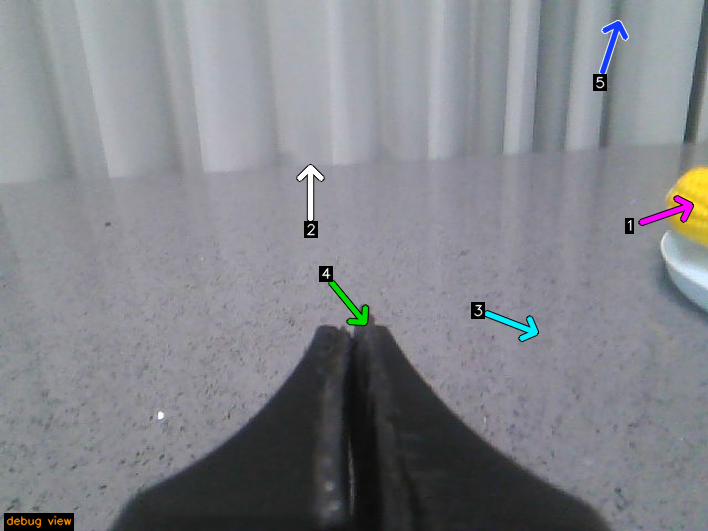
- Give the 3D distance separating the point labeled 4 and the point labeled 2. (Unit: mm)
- Approx. 635 millimetres
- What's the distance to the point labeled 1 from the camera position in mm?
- Approx. 358 millimetres
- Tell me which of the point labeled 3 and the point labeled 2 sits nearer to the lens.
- The point labeled 3
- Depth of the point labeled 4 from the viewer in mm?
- Approx. 123 millimetres
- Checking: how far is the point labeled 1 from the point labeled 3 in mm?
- Approx. 146 millimetres
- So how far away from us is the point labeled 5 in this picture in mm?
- Approx. 720 millimetres
